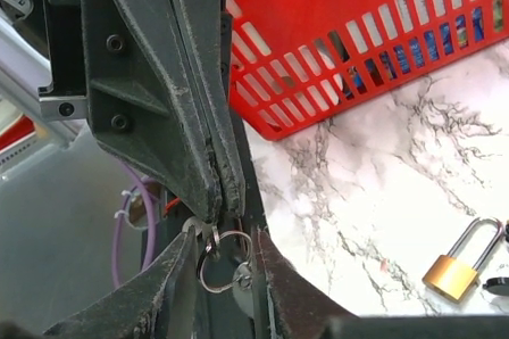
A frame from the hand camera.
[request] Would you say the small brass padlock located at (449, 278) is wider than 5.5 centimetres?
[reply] no
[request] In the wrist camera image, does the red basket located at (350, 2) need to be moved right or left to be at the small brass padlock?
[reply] right
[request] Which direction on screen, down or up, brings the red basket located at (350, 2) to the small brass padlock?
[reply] down
